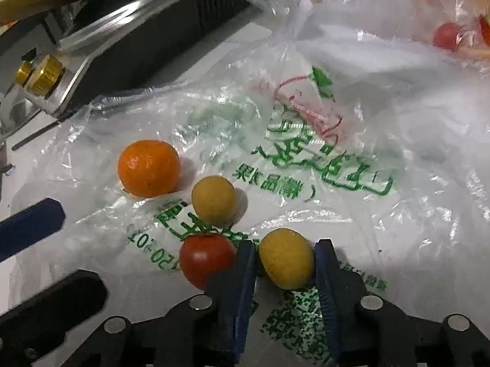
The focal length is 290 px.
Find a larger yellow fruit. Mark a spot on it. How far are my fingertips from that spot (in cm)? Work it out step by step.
Where the fingertips would meet: pixel (286, 251), depth: about 12.9 cm
Larger yellow fruit: pixel (287, 255), depth: about 11.2 cm
Ahead = object depth - fingertip depth = 11.2 - 12.9 = -1.7 cm
Right of the fingertips: about 0.0 cm
Down from the fingertips: about -0.3 cm
Distance = sqrt(ahead^2 + right^2 + down^2) = sqrt((-1.7)^2 + 0.0^2 + (-0.3)^2) = 1.7 cm
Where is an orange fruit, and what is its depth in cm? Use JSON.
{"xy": [149, 164], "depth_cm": 15.8}
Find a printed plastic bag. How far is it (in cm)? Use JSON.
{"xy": [448, 183], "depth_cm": 12.1}
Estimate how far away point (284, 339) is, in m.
0.113
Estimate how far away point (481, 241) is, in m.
0.099
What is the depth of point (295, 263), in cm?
11.1
